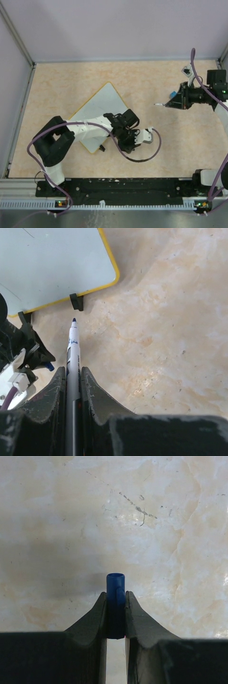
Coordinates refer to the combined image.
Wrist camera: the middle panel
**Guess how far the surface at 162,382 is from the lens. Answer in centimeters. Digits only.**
33

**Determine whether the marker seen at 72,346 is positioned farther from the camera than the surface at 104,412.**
Yep

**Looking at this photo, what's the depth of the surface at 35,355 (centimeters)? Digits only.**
29

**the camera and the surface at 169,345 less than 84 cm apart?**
Yep

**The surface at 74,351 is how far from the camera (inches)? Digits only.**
6

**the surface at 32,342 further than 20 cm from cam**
Yep

